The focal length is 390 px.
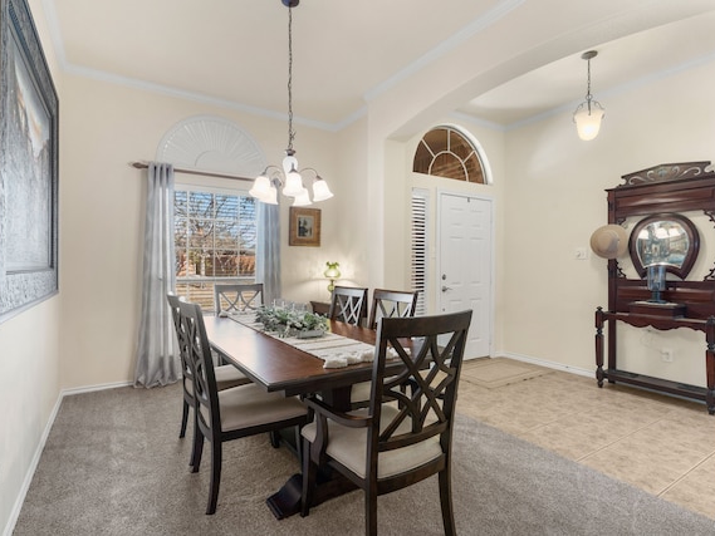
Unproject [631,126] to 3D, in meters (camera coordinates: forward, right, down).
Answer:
(3.95, 2.69, -1.40)

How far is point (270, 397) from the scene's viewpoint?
2128 mm

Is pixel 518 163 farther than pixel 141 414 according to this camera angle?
Yes

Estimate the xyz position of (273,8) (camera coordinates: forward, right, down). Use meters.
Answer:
(2.68, -0.58, -1.78)

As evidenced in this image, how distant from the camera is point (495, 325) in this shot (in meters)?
5.12

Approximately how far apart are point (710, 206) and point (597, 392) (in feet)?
6.15

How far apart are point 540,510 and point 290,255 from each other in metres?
3.42

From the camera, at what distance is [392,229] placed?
158 inches

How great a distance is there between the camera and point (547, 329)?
4.67 m

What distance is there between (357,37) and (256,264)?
2456 mm

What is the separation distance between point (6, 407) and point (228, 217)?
279cm

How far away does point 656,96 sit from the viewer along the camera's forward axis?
3770 mm

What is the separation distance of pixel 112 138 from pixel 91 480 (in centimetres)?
293

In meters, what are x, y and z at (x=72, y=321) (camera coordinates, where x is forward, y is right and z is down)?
(3.45, -2.57, 0.49)

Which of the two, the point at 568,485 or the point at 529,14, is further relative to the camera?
the point at 529,14

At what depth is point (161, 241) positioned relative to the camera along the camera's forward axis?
372 cm

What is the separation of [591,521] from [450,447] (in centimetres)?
84

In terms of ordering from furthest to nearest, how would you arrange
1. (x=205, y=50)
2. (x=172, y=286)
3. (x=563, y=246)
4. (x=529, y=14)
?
(x=563, y=246) > (x=172, y=286) > (x=205, y=50) > (x=529, y=14)

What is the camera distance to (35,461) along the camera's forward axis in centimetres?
226

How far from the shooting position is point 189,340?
2017 millimetres

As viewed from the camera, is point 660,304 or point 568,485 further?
point 660,304

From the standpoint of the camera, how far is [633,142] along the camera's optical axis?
3.93 m

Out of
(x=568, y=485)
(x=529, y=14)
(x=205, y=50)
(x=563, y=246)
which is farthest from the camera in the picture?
(x=563, y=246)
